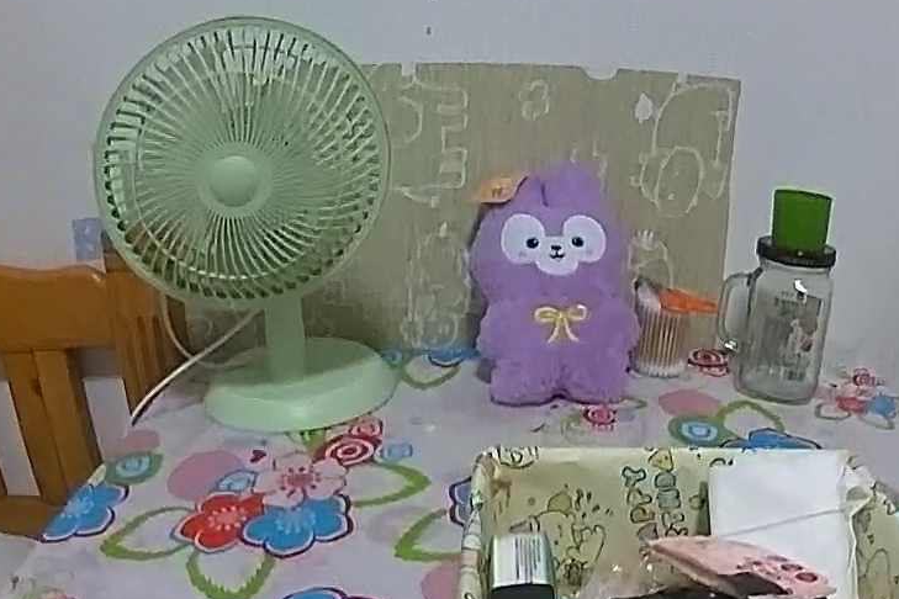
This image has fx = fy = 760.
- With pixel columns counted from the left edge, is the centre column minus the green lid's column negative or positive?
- Negative.
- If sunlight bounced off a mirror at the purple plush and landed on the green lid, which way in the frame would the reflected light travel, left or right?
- Right.
